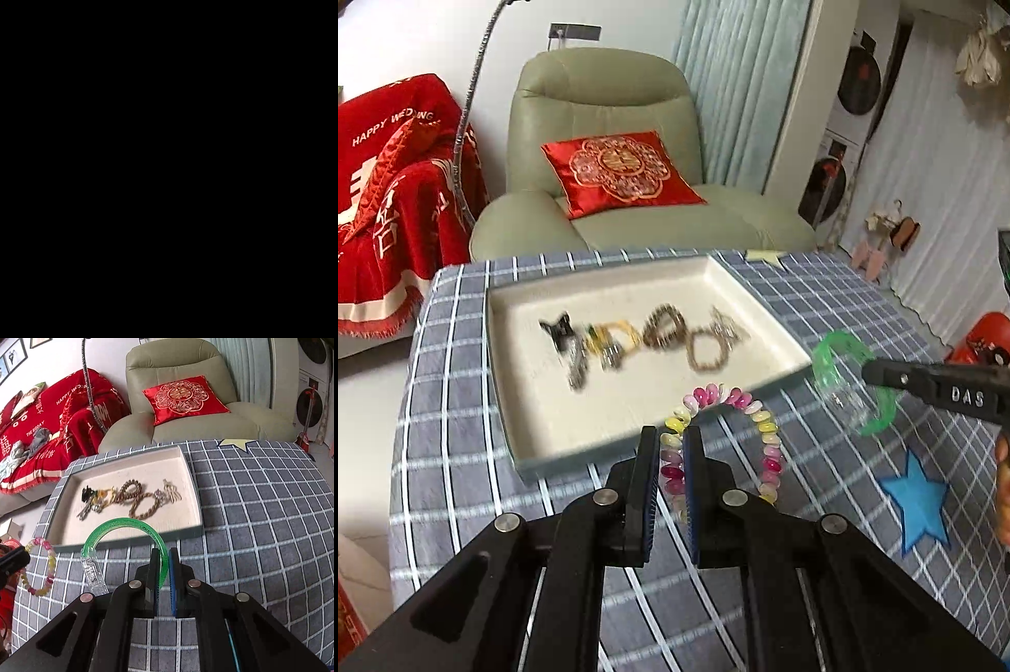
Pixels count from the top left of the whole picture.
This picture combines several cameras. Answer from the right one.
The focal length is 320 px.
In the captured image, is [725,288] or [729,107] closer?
[725,288]

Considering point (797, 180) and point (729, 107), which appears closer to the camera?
point (729, 107)

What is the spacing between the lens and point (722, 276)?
41.2 centimetres

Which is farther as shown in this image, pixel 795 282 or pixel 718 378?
pixel 795 282

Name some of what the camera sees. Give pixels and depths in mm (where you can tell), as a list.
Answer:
- blue star [917, 501]: 225 mm
- bangle [834, 357]

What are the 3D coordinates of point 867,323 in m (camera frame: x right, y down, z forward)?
(0.316, -0.024, 0.453)

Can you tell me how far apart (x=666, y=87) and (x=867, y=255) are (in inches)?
71.25

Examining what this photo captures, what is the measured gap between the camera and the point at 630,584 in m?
0.159

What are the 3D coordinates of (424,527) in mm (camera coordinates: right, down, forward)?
(-179, 133, 143)

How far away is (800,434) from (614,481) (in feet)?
0.777

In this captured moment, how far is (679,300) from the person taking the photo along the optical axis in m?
0.388

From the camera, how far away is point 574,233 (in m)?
0.669

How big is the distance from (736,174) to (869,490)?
1.257m

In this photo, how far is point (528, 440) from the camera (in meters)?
0.219

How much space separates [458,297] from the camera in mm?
321

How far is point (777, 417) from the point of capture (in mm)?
283

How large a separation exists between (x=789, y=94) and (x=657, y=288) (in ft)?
3.808

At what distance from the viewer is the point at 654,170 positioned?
89.5 centimetres
